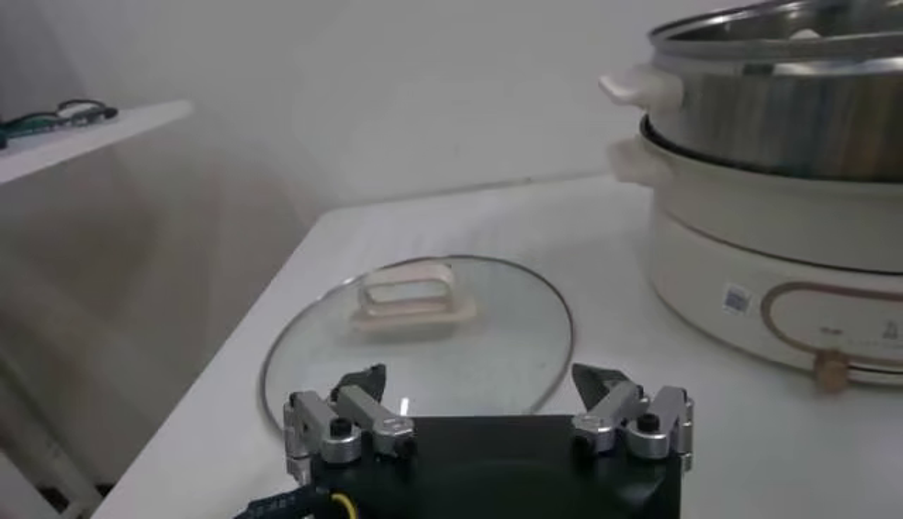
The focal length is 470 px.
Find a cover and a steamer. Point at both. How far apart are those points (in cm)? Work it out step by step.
Cover: pixel (423, 339), depth ~ 42.8 cm
Steamer: pixel (775, 184), depth ~ 27.0 cm
Offset across the image ~ 24.7 cm
Depth offset = 42.8 - 27.0 = 15.8 cm
Total distance = sqrt(offset across the image**2 + depth offset**2) = sqrt(24.7**2 + 15.8**2) = 29.3 cm
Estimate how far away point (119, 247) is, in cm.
83.7
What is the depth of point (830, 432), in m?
0.284
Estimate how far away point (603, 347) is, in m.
0.382
